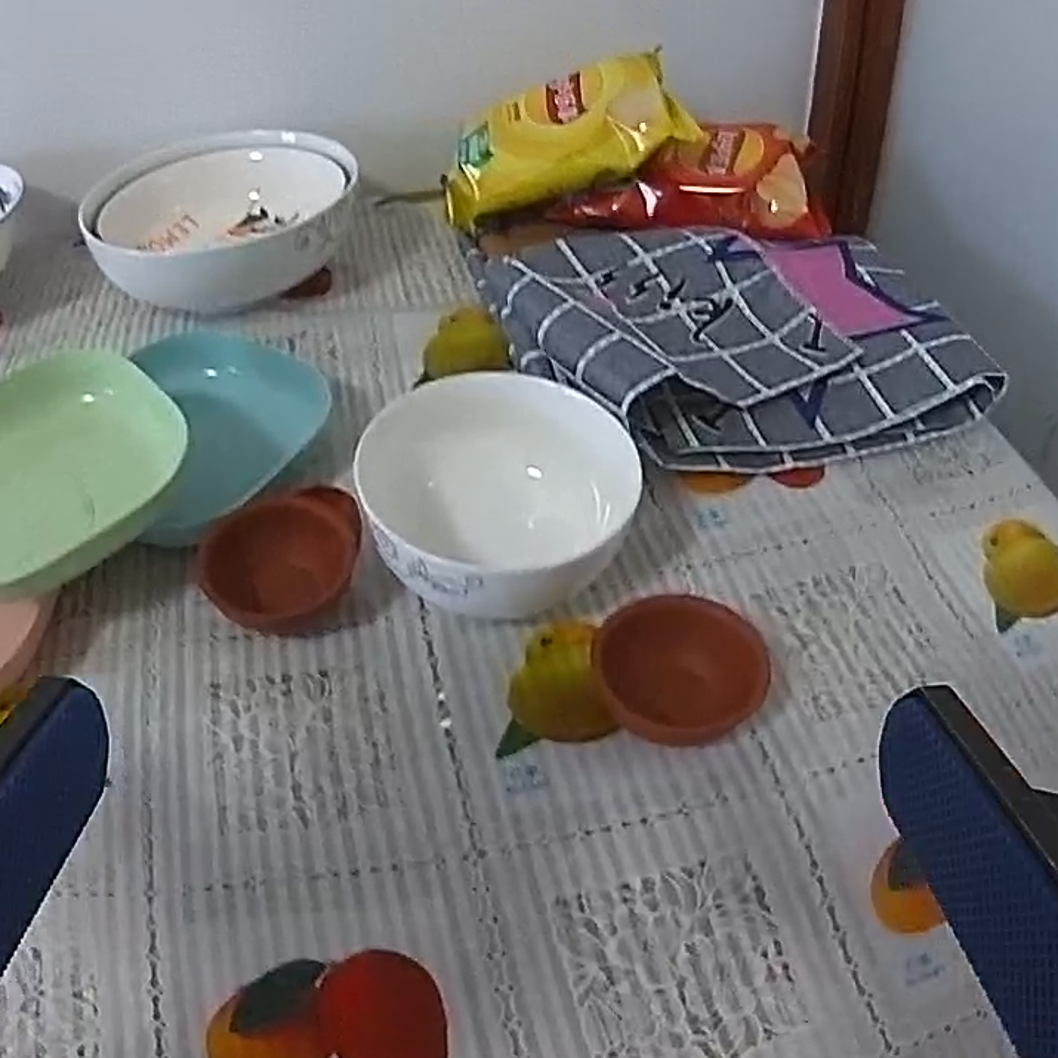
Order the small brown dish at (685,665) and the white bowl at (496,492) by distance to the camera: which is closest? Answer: the small brown dish
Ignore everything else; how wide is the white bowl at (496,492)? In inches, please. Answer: around 4.7 in
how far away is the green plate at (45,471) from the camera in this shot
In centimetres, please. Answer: around 41.6 cm
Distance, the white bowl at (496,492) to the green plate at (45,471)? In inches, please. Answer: around 8.9 in
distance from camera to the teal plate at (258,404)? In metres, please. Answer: around 0.501 m
